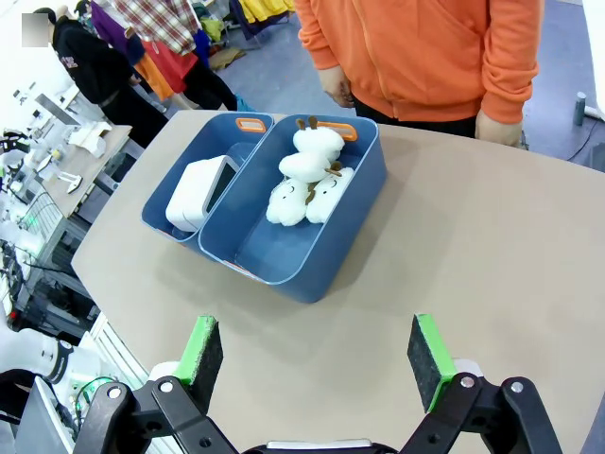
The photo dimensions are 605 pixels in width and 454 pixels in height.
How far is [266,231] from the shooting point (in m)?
0.57

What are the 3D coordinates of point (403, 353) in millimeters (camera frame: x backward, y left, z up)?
(-388, -121, -145)

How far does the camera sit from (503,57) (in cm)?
39.5

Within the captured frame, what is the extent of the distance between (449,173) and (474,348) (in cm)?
26.3

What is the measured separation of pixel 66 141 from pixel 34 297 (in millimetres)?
1273

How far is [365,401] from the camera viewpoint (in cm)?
37.6

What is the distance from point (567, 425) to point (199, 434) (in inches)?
15.74

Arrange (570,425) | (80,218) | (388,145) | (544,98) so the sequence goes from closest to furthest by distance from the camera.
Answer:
(570,425) < (388,145) < (544,98) < (80,218)

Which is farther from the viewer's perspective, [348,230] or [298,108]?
[298,108]

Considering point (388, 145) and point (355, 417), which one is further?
point (388, 145)

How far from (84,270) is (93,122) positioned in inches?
65.22

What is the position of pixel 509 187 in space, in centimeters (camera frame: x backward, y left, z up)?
(-43.0, -29.5, 6.6)

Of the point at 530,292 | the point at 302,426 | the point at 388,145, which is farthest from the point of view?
the point at 388,145

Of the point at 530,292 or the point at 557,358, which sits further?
the point at 530,292

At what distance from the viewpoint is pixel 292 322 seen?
47.5 cm

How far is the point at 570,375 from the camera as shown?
28.0 cm

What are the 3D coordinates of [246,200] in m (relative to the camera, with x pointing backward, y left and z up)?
(-0.562, 0.096, 0.055)

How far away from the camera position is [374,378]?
38.7cm

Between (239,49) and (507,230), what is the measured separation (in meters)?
3.59

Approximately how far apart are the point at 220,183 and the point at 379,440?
0.49 m

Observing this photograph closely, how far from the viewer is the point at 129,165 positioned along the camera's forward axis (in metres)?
2.20

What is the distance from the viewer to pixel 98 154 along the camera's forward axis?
63.07 inches

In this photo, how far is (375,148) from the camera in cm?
45.8
